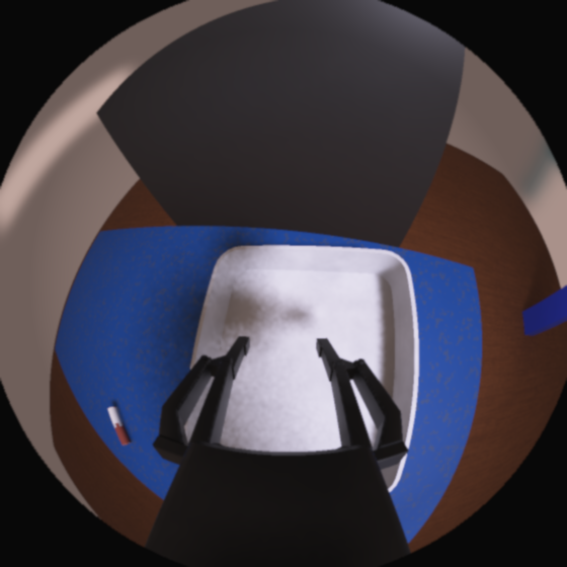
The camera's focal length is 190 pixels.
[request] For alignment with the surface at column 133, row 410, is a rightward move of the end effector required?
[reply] No.
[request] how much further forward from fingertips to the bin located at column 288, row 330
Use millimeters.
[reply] 65
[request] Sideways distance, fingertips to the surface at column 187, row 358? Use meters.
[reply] left: 0.130
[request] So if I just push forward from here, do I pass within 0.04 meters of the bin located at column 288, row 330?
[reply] Yes.
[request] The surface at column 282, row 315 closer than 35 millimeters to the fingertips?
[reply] No.
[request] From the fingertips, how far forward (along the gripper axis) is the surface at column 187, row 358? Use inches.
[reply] 2.4
